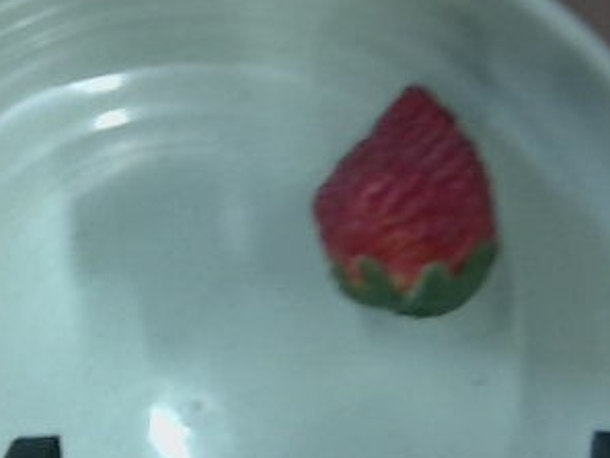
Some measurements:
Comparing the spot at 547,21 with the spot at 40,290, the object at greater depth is the spot at 40,290.
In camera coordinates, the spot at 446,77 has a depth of 16.3 centimeters.
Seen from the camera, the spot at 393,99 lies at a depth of 16.7 centimeters.
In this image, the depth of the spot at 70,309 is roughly 18.2 centimeters.
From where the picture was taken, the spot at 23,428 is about 19.0 centimeters away.
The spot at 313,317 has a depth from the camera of 18.3 centimeters.
